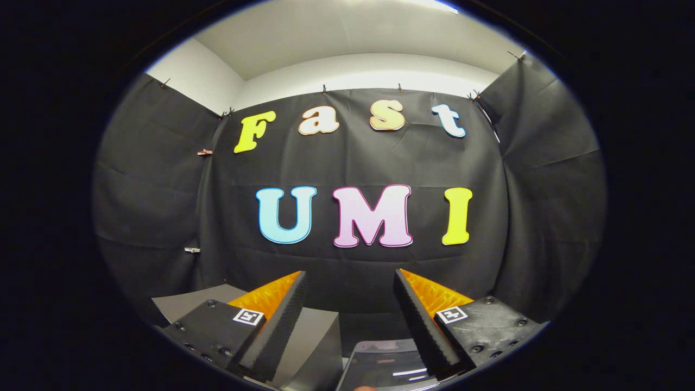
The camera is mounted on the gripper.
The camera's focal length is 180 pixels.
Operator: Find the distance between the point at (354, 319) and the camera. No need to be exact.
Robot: 0.61 m.
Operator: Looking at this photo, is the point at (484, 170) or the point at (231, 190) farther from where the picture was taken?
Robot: The point at (231, 190).
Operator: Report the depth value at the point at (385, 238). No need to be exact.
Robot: 0.66 m.
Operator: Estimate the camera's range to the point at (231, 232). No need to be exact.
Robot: 0.72 m.
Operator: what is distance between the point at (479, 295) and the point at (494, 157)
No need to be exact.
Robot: 0.78 m.
